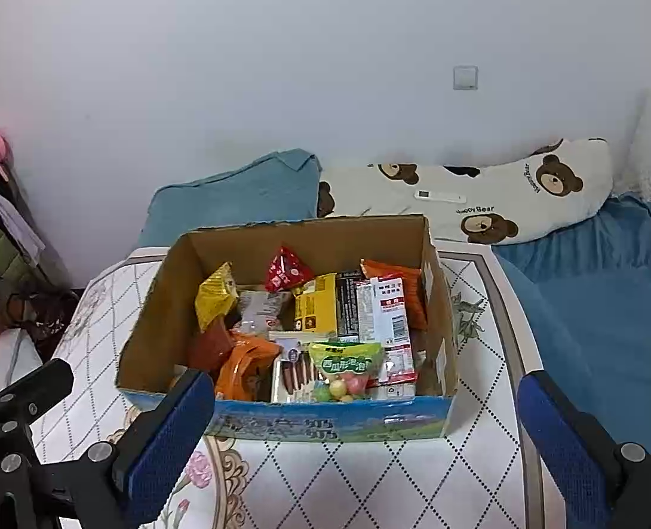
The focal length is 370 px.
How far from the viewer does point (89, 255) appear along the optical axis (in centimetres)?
176.7

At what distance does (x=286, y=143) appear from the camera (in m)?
1.254

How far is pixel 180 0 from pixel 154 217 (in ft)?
2.669

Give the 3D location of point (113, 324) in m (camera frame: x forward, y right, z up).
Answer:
(0.532, -0.351, -0.096)

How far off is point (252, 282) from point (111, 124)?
1189mm

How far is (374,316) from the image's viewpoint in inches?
16.15

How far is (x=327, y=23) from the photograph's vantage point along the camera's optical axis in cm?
95.6

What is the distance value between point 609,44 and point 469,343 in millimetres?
1174

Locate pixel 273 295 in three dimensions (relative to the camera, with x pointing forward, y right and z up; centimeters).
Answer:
(48.2, -6.8, -4.0)

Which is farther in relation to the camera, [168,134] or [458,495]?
[168,134]

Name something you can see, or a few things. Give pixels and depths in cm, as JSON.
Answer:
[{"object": "open cardboard box", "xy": [308, 235], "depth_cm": 48.1}, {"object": "green candy bag", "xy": [347, 363], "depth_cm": 35.1}, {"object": "round table", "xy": [398, 519], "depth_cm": 29.5}, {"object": "bear-print pillow", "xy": [487, 196], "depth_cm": 105.8}, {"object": "blue sheet", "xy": [636, 340], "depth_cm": 65.7}]

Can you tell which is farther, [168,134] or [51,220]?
[51,220]

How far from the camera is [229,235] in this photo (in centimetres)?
49.0

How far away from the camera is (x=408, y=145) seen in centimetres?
119.6

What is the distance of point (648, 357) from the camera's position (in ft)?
2.017

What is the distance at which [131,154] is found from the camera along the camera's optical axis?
133.3 cm

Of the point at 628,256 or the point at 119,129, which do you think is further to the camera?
the point at 119,129

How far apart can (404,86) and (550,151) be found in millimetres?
525
